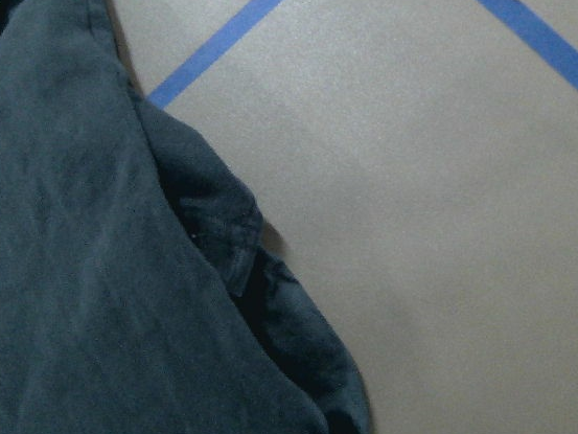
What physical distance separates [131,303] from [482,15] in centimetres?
16.6

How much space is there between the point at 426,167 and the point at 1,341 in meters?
0.178

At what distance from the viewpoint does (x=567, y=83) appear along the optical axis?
0.552ft

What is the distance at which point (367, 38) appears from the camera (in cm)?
18.9

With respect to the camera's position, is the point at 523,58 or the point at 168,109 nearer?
the point at 523,58

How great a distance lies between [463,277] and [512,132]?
0.054 metres

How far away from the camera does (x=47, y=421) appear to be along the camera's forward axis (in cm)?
18.2

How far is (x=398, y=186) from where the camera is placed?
0.178 m

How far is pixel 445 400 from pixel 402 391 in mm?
14

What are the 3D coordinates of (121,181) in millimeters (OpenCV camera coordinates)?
(-61, -13, 177)

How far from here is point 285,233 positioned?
0.613 ft

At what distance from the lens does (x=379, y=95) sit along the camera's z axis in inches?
7.27

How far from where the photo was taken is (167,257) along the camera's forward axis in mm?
169

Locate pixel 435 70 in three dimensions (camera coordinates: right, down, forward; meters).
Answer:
(0.055, -0.055, 0.180)

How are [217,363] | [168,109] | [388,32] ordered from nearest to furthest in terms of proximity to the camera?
[217,363] < [388,32] < [168,109]

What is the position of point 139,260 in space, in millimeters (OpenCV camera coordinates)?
(-52, 15, 170)

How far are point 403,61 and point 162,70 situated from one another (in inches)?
4.06

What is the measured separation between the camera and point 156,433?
0.561ft

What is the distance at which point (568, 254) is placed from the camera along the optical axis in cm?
16.1

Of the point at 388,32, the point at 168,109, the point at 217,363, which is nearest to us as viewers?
the point at 217,363

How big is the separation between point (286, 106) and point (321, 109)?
0.014m

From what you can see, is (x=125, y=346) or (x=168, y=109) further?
(x=168, y=109)

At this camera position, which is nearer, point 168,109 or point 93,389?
point 93,389
